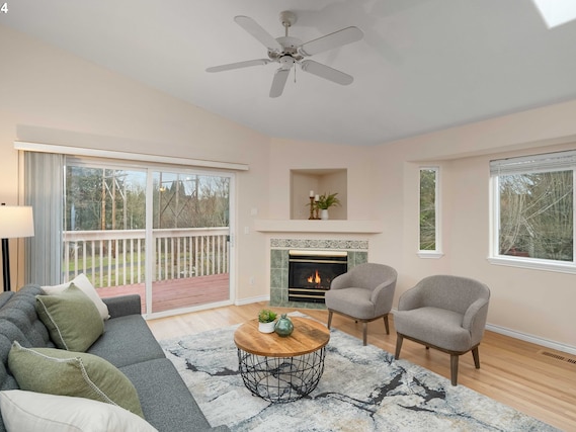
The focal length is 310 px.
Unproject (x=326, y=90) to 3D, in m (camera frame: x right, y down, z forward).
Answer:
(0.40, -1.31, 3.23)

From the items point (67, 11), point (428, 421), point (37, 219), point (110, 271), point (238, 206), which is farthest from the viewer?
point (238, 206)

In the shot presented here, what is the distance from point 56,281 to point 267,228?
2665 mm

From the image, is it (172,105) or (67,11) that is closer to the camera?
(67,11)

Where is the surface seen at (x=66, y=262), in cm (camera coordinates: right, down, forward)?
(-256, 54, 353)

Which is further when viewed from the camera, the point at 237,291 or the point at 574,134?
the point at 237,291

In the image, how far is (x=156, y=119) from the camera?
392cm

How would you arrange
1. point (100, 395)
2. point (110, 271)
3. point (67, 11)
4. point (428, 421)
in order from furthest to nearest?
point (110, 271) > point (67, 11) > point (428, 421) > point (100, 395)

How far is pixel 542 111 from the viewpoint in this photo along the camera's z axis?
300 cm

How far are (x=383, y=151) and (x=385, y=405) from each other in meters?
3.37

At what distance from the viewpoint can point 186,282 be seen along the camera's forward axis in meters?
4.46

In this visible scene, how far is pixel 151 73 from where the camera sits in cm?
353

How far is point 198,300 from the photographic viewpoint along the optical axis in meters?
4.47

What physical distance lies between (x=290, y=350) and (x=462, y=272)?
3034 mm

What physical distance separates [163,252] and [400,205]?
334cm

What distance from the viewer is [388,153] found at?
4505mm

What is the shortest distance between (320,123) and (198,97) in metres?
1.60

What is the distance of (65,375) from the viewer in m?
1.12

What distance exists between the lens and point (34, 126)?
3196 millimetres

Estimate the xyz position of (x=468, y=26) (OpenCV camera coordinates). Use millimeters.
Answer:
(1220, -1282, 2101)

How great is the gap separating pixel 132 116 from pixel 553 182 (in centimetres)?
493

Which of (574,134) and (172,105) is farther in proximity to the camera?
(172,105)

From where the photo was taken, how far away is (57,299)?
6.61 ft
